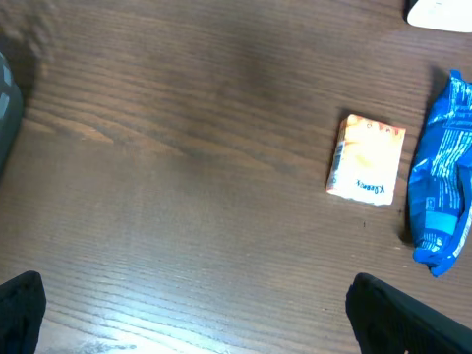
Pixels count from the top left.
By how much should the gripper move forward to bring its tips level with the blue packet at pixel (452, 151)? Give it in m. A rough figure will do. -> 0.21m
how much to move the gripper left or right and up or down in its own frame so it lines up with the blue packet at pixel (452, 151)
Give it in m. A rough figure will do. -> Right 0.25m / down 0.04m
